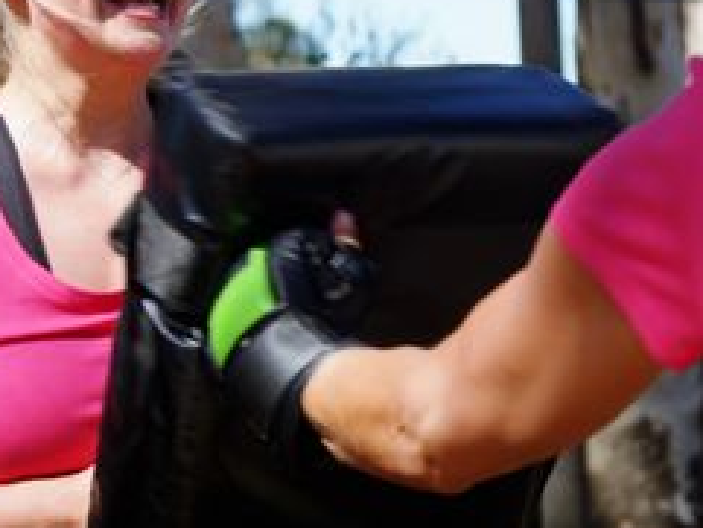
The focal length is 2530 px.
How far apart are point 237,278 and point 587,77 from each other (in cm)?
767

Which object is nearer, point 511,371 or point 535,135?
point 511,371

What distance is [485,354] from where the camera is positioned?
73.2 inches

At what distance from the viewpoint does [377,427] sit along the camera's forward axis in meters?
2.00

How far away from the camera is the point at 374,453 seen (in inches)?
79.2

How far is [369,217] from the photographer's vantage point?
2.42 m

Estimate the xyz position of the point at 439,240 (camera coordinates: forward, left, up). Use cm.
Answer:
(247, -9, 2)

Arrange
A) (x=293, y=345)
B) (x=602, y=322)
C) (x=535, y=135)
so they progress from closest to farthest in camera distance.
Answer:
(x=602, y=322) < (x=293, y=345) < (x=535, y=135)

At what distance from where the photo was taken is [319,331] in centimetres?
213

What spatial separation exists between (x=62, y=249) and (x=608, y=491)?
738 cm

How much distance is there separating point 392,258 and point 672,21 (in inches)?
303

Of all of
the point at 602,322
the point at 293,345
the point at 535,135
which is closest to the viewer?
the point at 602,322

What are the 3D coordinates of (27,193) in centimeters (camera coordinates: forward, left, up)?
(280, 35, 8)

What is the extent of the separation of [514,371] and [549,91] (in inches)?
33.5

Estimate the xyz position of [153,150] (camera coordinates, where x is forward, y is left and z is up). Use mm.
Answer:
(2499, 194, 112)

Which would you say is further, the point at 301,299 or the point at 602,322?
the point at 301,299

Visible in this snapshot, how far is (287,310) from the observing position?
7.06ft

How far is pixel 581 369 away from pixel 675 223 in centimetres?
15

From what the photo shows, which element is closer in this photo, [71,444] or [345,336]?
[345,336]

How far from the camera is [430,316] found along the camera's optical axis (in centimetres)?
250

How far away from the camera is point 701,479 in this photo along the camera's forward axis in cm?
1019

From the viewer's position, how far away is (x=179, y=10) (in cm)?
297

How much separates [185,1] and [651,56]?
22.7 feet
